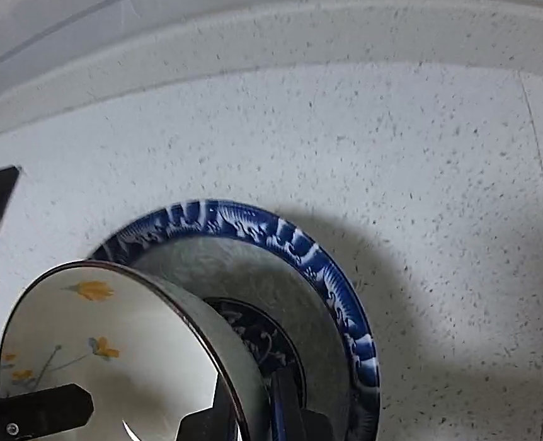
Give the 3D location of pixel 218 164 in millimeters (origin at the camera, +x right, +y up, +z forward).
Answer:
(-39, 42, 289)

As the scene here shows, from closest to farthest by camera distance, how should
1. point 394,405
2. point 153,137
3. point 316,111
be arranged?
point 394,405
point 316,111
point 153,137

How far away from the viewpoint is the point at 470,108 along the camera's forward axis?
0.814ft

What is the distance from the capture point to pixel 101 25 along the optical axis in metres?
0.303

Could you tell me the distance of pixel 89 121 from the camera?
375mm

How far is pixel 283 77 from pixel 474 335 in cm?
23.7

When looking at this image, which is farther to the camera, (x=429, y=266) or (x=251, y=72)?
(x=251, y=72)

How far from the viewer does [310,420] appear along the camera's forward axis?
0.094 m

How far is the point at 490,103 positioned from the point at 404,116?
0.069m

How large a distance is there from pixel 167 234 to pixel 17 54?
1.052 feet

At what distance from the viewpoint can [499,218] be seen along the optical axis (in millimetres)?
210

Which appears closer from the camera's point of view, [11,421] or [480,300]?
[11,421]

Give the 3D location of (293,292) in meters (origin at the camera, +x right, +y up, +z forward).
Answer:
(0.011, -0.036, 0.195)

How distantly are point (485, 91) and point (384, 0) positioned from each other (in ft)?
0.323

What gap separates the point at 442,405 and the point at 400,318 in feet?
0.178

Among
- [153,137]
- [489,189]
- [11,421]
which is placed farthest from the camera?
[153,137]

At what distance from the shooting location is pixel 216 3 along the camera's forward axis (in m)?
0.269

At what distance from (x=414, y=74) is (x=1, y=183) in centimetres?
45.4

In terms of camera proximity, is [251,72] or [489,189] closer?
[489,189]

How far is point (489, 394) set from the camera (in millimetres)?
171

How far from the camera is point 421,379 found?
186 millimetres

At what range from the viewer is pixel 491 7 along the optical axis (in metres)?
0.202

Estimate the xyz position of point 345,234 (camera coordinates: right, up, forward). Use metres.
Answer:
(0.045, -0.008, 0.236)
